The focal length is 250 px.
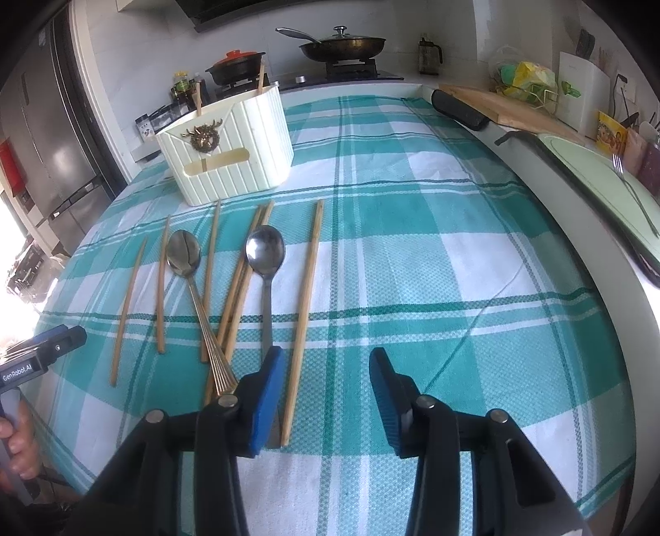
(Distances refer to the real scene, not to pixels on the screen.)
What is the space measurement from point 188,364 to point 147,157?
3.082 ft

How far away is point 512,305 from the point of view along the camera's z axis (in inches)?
6.16

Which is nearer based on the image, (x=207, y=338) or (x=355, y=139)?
(x=207, y=338)

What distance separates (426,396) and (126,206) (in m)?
0.624

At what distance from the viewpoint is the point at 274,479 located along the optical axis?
11.3 centimetres

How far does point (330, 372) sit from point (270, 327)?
0.056m

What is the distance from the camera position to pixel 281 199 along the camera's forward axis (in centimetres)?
28.5

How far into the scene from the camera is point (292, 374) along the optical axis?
0.152m

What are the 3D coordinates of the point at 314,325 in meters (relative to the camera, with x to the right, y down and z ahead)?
(-0.008, 0.028, 0.177)

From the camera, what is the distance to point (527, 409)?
109 millimetres

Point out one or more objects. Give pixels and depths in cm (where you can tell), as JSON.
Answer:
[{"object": "green tray", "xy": [610, 181]}, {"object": "smaller spoon", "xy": [266, 264], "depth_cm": 21.1}, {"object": "cutting board", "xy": [515, 107]}, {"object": "larger spoon", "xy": [190, 268], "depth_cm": 22.7}, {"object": "pan", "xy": [342, 45]}]

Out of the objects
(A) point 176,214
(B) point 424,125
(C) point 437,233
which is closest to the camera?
(C) point 437,233

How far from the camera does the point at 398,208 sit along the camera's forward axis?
0.243 metres

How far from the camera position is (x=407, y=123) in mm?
409

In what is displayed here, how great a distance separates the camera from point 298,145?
1.275 feet

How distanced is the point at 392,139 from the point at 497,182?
18.8 cm

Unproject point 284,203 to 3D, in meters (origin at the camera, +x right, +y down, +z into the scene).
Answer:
(-0.049, -0.094, 0.279)

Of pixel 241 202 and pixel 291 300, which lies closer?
pixel 291 300
